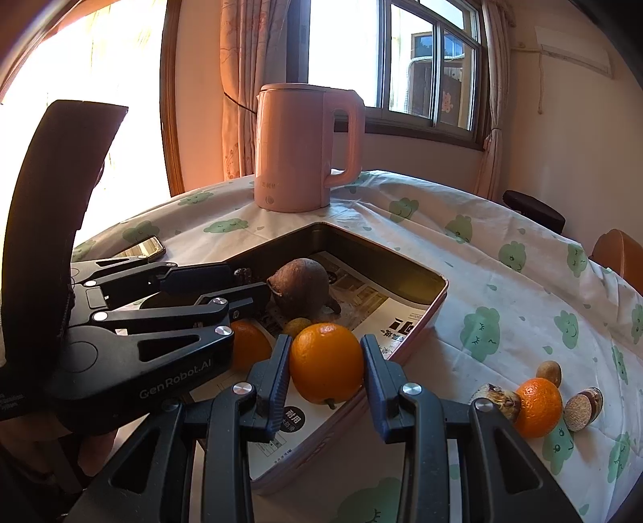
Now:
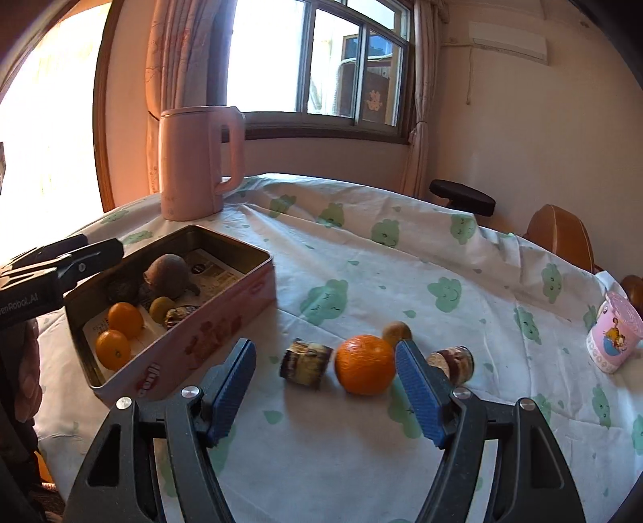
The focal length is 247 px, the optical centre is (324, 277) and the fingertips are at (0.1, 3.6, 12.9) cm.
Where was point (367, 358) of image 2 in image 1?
[550, 405]
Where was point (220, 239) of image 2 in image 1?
[361, 244]
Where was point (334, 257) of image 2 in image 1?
[473, 279]
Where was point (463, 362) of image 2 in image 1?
[599, 404]
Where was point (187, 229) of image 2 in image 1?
[314, 227]
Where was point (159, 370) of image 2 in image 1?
[331, 437]
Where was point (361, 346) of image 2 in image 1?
[544, 393]
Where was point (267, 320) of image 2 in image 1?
[432, 354]
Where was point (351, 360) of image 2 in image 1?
[538, 408]
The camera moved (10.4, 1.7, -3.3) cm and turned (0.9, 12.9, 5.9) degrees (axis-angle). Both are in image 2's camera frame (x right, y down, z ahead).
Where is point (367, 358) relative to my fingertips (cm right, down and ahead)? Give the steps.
In image 1: (550, 405)
Lens distortion: too large to triangulate
Depth by eye: about 15.7 cm
Right of the camera: about 2.9 cm
Down from the camera: about 5.4 cm
From the fingertips = (right, down, depth) - fingertips = (2.9, 5.4, 15.7) - (0.1, 3.6, 12.9) = (2.8, 1.8, 2.8) cm
Would closing now pinch that exact spot? no
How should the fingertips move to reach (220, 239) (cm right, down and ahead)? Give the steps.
In image 1: (361, 244)
Lens distortion: too large to triangulate
Depth by eye: about 26.9 cm
Right of the camera: about -12.2 cm
Down from the camera: about -4.4 cm
From the fingertips = (right, down, depth) - fingertips = (-12.2, -4.4, 26.9) - (0.1, 3.6, 12.9) = (-12.3, -8.0, 14.0) cm
Would closing now pinch that exact spot? no
